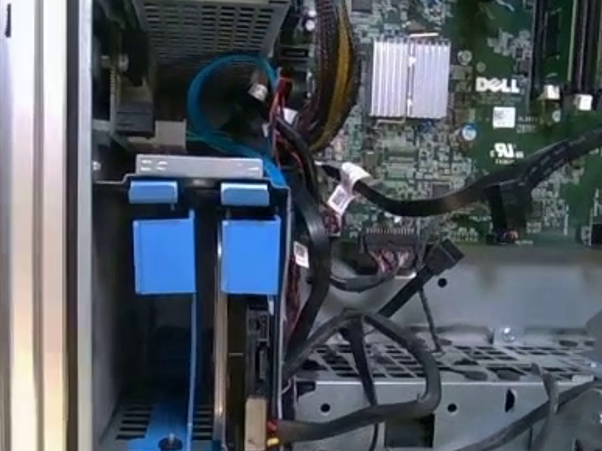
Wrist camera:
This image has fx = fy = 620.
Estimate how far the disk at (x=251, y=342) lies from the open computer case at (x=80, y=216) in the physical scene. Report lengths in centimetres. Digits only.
7.6
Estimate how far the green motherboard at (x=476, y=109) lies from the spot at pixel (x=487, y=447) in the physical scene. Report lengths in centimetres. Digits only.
19.2
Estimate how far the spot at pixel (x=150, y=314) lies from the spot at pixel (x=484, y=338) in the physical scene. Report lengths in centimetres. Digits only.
20.7
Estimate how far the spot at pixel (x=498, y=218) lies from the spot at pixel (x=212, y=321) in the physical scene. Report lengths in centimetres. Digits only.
20.2
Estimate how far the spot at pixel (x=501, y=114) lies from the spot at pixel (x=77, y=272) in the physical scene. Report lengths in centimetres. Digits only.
27.0
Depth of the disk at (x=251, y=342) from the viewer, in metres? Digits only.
0.223
